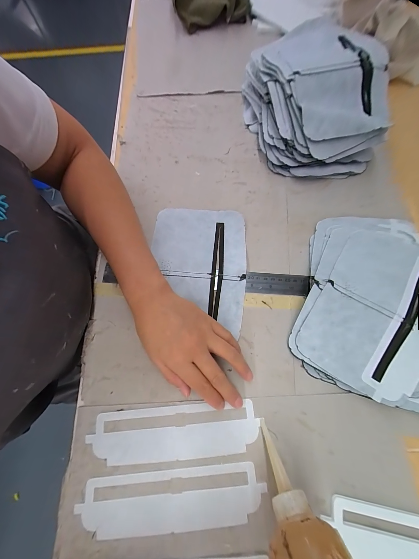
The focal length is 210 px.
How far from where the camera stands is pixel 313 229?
311 mm

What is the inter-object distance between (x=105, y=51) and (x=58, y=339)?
2.502 meters

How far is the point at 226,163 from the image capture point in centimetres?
35.1

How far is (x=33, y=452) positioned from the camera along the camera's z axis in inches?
34.43

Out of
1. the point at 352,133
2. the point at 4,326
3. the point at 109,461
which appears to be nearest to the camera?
the point at 4,326

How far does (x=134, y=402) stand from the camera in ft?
0.820

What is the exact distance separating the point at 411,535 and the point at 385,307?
0.223 metres

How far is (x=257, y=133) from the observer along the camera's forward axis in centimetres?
36.0

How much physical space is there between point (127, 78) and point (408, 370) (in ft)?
2.070

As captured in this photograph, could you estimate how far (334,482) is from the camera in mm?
224

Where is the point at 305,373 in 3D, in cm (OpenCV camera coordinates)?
(11.7, 11.4, 26.0)

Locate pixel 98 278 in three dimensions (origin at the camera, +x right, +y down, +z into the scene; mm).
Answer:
(-154, -2, 294)

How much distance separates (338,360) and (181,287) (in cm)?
21.1

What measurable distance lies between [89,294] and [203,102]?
15.30 inches

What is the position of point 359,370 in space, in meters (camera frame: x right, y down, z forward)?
(0.172, 0.104, 0.244)

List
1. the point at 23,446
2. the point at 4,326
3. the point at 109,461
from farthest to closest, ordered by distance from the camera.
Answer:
the point at 23,446 → the point at 109,461 → the point at 4,326

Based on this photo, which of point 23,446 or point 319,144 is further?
point 23,446

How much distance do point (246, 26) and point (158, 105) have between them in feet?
0.946

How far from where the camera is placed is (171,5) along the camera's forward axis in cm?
43.8

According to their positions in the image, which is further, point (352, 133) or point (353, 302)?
point (352, 133)

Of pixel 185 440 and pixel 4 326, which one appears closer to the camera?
pixel 4 326

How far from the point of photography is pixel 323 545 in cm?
15.0

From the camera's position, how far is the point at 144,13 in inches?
19.64
